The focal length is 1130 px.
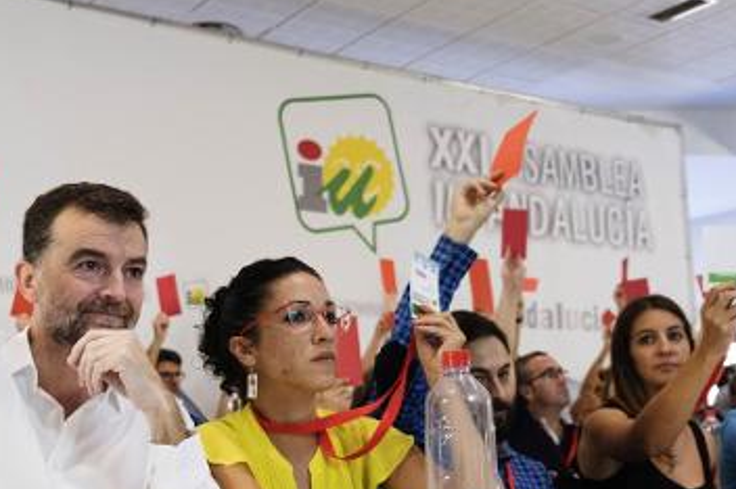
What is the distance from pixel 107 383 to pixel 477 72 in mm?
6215

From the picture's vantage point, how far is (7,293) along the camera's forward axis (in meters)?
4.78

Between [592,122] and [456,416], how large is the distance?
5970mm

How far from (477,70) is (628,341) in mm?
4761

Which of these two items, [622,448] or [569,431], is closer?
[622,448]

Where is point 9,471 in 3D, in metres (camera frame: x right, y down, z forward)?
(-0.53, 0.34, 1.63)

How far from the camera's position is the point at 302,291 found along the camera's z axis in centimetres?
219

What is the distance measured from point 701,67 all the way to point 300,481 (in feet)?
21.0

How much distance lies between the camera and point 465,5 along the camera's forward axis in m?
6.40

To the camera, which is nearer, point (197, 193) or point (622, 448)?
point (622, 448)

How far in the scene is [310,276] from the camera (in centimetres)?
223

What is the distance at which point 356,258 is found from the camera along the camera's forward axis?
5.98m

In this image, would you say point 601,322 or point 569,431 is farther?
point 601,322

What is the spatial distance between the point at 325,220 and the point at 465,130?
1196mm

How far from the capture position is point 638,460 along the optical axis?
2.58 metres

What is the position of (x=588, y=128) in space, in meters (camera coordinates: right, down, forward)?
(1.39, -0.73, 7.26)

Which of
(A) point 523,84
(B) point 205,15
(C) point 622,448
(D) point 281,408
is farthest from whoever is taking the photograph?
(A) point 523,84

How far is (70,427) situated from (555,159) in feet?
18.4

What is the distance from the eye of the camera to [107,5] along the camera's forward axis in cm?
612

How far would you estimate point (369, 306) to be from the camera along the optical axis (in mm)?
5944

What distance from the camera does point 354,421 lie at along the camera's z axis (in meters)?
2.22

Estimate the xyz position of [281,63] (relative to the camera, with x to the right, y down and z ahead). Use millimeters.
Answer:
(-453, -940, 5876)

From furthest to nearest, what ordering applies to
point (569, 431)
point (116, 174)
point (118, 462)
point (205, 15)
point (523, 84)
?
1. point (523, 84)
2. point (205, 15)
3. point (116, 174)
4. point (569, 431)
5. point (118, 462)
